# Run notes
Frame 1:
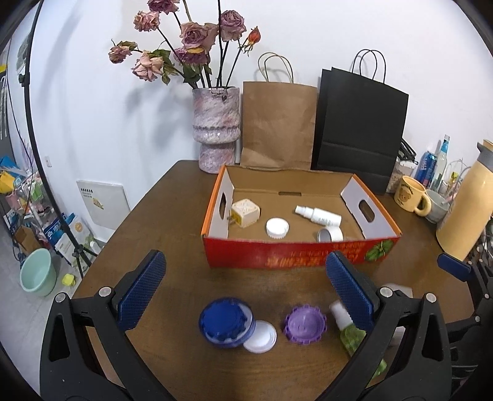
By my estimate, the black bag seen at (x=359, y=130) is 40.9 centimeters from the camera.
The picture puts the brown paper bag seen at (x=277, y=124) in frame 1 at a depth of 48.0 centimeters.
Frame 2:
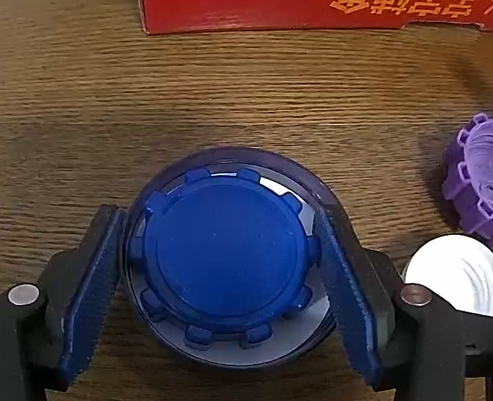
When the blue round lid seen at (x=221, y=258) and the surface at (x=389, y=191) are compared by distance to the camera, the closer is the blue round lid seen at (x=221, y=258).
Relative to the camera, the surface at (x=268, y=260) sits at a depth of 11.0 centimeters.
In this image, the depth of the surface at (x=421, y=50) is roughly 19.2 centimeters.
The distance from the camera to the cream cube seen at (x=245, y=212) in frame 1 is 34.1 centimeters.
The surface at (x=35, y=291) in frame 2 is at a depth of 7.7 centimeters.
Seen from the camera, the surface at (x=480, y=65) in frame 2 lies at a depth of 19.3 centimeters.
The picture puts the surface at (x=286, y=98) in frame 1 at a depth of 44.6 centimeters.
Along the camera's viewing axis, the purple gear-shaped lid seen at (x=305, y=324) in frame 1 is 18.6 centimeters out.
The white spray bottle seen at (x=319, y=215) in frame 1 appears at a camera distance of 35.4 centimeters.
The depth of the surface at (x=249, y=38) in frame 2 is 18.3 centimeters.
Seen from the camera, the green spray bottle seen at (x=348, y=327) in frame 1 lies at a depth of 16.6 centimeters.
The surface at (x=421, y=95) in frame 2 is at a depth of 17.8 centimeters.
